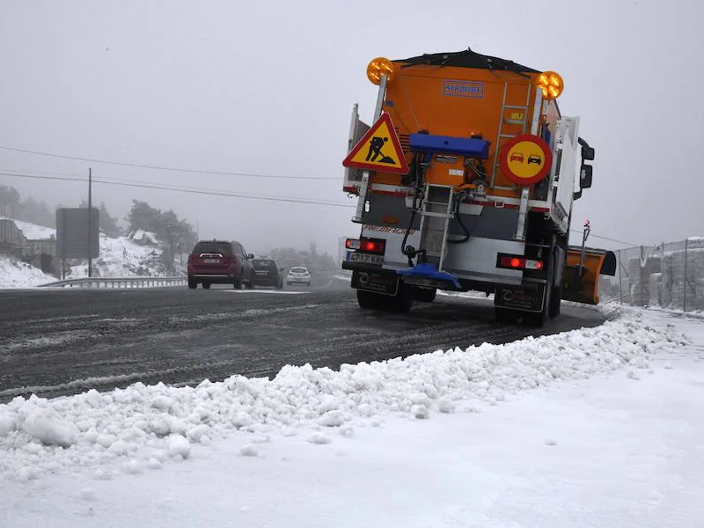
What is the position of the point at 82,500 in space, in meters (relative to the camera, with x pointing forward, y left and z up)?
(2.98, 1.07, -0.93)

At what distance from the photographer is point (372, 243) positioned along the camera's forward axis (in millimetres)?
11178

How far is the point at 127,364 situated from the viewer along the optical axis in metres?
6.43

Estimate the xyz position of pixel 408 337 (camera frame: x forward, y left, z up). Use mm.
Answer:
(9364, -707, -915)

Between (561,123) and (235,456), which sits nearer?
(235,456)

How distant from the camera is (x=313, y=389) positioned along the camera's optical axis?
502 centimetres

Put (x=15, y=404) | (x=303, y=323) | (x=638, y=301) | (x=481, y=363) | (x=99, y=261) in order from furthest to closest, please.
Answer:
1. (x=99, y=261)
2. (x=638, y=301)
3. (x=303, y=323)
4. (x=481, y=363)
5. (x=15, y=404)

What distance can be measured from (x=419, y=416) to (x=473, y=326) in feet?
21.9

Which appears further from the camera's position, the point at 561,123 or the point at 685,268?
the point at 685,268

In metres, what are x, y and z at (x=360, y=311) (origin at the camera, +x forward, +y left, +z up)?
(12.59, -0.14, -0.79)

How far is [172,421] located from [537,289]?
803 centimetres

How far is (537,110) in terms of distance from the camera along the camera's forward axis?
412 inches

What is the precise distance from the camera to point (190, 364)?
6561 millimetres

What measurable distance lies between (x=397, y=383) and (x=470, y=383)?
2.27 feet

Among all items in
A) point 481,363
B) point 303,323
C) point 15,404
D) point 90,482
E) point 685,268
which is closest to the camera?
point 90,482

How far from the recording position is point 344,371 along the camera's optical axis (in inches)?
219

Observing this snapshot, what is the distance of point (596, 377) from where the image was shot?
22.6ft

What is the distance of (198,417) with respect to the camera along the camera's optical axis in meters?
4.13

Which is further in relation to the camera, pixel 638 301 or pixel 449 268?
pixel 638 301

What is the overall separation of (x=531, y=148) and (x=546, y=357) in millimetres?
4015

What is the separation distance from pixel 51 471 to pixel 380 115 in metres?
8.49

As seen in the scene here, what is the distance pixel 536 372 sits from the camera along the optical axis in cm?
652

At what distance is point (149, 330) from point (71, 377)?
10.7 ft
